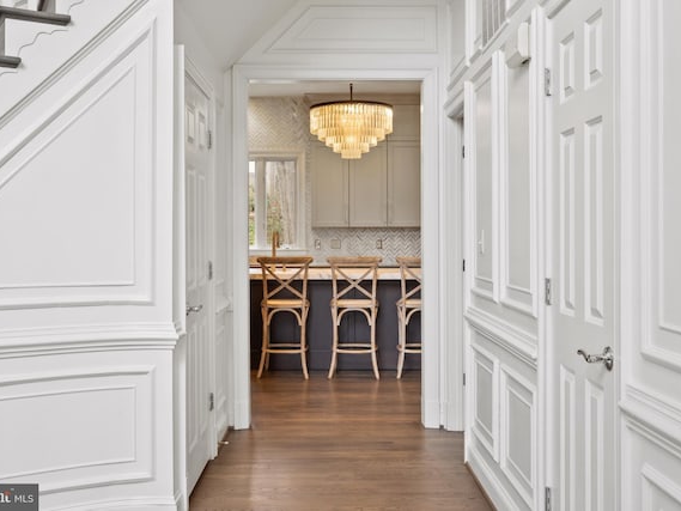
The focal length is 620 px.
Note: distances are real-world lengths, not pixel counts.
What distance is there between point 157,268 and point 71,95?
79cm

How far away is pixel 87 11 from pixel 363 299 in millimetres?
3936

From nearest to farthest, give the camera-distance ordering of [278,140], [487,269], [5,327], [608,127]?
[608,127] → [5,327] → [487,269] → [278,140]

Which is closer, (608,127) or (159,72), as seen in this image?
(608,127)

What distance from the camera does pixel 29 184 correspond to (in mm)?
2510

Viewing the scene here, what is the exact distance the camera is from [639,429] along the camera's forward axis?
160 centimetres

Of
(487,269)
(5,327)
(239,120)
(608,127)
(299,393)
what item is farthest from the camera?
(299,393)

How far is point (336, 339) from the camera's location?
19.3ft

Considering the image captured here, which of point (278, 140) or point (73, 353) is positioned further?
point (278, 140)

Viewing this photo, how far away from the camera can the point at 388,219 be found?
26.5ft

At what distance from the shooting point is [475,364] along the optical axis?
3.44 meters

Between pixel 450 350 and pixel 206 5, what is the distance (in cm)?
267

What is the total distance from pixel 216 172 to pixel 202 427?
1.53 metres

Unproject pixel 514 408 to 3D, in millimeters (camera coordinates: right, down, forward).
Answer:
(759, 670, 2733)

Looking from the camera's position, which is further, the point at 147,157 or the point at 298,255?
the point at 298,255

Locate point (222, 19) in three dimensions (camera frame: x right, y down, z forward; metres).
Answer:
(-0.67, -1.33, 3.53)

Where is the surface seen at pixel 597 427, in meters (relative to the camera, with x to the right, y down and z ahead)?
(0.78, 0.52, 1.90)

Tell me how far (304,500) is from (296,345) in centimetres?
295

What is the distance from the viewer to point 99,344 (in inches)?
103

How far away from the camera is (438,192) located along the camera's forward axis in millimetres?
4314

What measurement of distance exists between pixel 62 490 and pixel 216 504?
0.75m

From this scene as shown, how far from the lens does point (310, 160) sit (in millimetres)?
8210

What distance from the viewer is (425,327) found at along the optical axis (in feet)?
14.3
